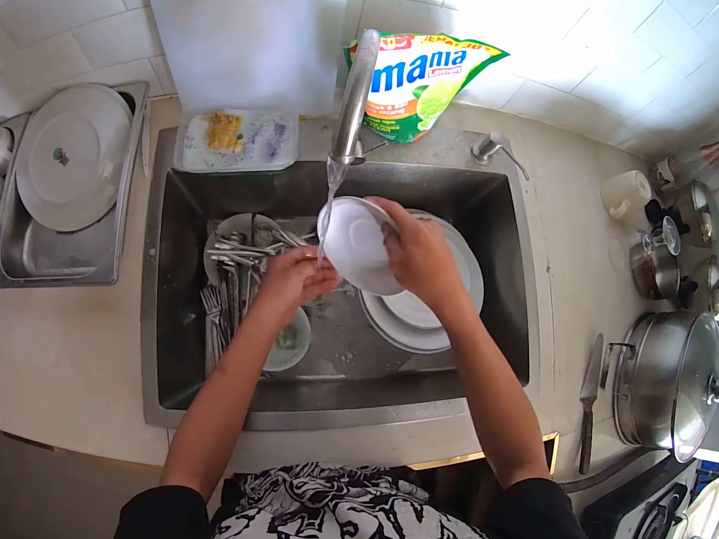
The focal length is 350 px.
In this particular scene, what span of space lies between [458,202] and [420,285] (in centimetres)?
42.8

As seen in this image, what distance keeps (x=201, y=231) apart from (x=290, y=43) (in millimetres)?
414

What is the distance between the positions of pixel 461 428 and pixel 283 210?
499 millimetres

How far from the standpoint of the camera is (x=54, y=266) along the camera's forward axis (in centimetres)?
38.8

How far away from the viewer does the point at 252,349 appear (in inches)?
15.15

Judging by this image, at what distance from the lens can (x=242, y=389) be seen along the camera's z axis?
368 mm

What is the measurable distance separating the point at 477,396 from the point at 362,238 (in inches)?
9.26

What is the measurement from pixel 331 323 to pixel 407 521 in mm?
450

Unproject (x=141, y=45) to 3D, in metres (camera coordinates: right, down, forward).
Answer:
(-0.289, -0.321, 0.336)

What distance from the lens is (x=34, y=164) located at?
1.082 feet

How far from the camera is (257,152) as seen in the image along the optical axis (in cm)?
45.2

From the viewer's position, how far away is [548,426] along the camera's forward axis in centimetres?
48.5

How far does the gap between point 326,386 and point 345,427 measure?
0.172 metres

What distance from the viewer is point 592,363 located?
51.6 centimetres

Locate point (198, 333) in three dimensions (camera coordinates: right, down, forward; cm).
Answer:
(-30.9, 12.3, 61.1)

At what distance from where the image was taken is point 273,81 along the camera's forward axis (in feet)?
1.382

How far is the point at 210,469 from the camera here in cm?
30.7

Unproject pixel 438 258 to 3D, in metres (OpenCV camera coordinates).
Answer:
(0.077, -0.011, 0.332)
